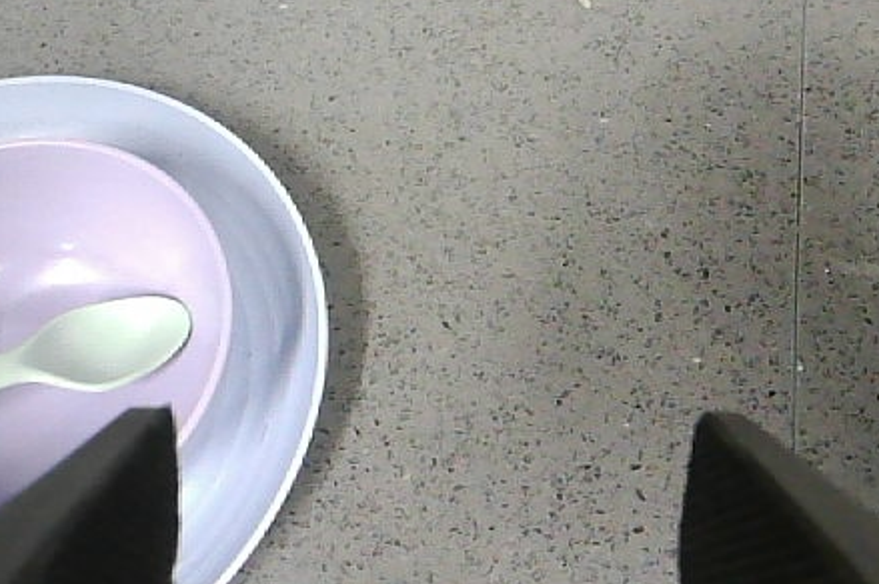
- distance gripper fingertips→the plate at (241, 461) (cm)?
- It measures 22.0 cm.
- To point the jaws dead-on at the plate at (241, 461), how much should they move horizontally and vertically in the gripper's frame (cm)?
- You'd move 6.3 cm to the left and 11.6 cm down.
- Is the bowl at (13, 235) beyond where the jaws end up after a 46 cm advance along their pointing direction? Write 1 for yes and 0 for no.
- 0
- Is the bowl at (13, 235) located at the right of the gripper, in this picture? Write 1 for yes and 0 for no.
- 0
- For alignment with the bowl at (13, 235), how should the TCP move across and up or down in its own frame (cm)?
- To center the bowl at (13, 235) on the tool axis, the gripper moves 14.6 cm to the left and 5.4 cm down.
